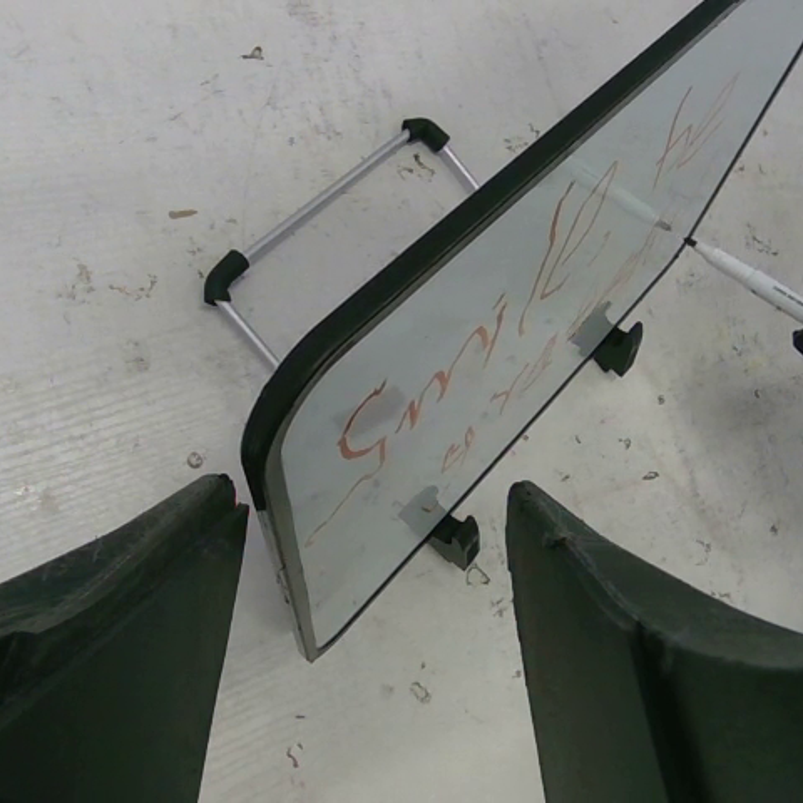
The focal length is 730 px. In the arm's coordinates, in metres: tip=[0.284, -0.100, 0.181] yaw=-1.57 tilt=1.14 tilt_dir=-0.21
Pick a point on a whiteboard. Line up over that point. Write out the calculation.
Whiteboard: at (410, 388)
Where the gripper would land: (340, 499)
Error right in the picture: about 0.010 m
Error up in the picture: about 0.024 m
Picture right, in the arm's axes = (cos(yaw), sin(yaw)) = (cos(-1.57), sin(-1.57)) = (0.001, -1.000)
Picture up, in the arm's axes = (-sin(yaw), cos(yaw)) = (1.000, 0.001)
Move = error right * picture right + error up * picture up = 0.010 * (0.001, -1.000) + 0.024 * (1.000, 0.001) = (0.024, -0.010) m
Goal = tip + move = (0.284, -0.100) + (0.024, -0.010) = (0.308, -0.110) m
Length of the move = sqrt(0.024^2 + (-0.010)^2) = 0.026 m
Lined up to begin with (within 0.02 m)? 0.026 >= 0.02, so no
